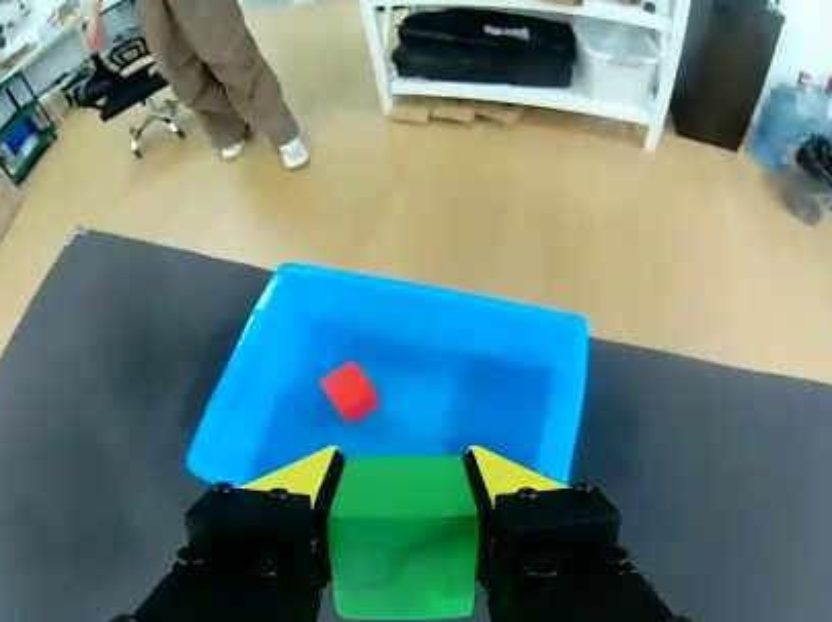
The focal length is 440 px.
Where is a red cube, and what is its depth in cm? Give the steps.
Pixel: (348, 389)
Edge pixels: (335, 369), (365, 414)
Size in the image = sqrt((365 - 335)**2 + (414 - 369)**2) = 54 px
True size ~ 3.8 cm
Depth = focal length * true size / size in the image = 440 * 3.8 / 54 = 31.0 cm
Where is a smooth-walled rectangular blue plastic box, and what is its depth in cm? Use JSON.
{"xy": [467, 372], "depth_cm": 32.6}
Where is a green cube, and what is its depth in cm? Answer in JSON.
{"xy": [403, 522], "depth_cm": 8.4}
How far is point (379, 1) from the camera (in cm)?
127.7
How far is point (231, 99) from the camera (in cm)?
134.2
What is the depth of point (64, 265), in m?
0.462
